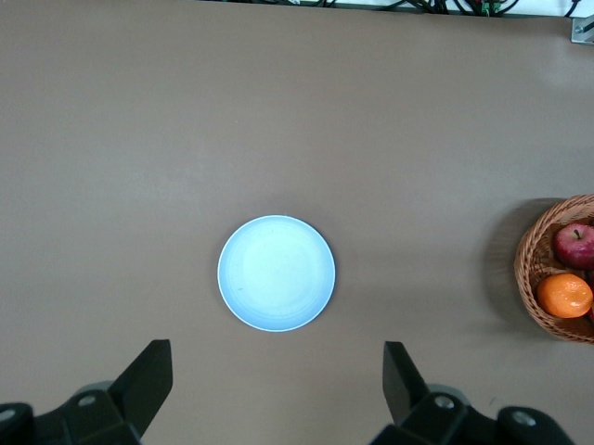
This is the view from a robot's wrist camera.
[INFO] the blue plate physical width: 0.20 m
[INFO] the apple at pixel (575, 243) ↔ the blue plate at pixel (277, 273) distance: 0.49 m
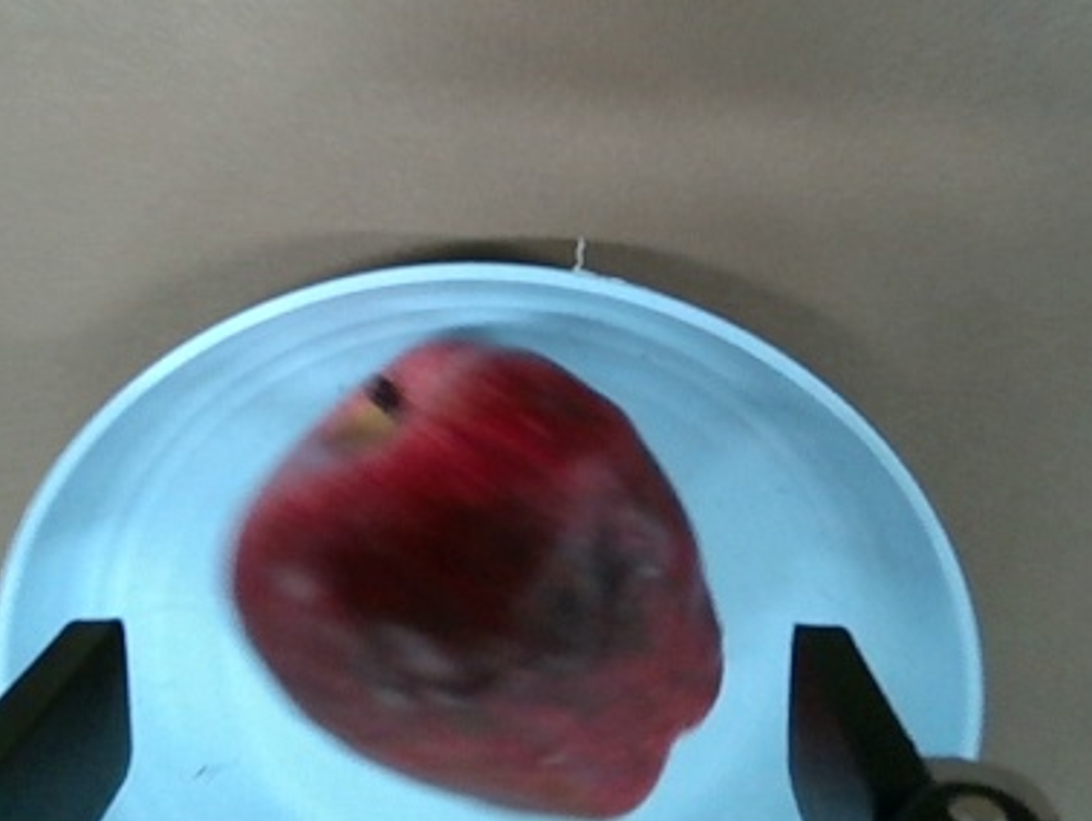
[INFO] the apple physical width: 0.09 m
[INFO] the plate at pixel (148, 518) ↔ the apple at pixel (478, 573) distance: 0.08 m
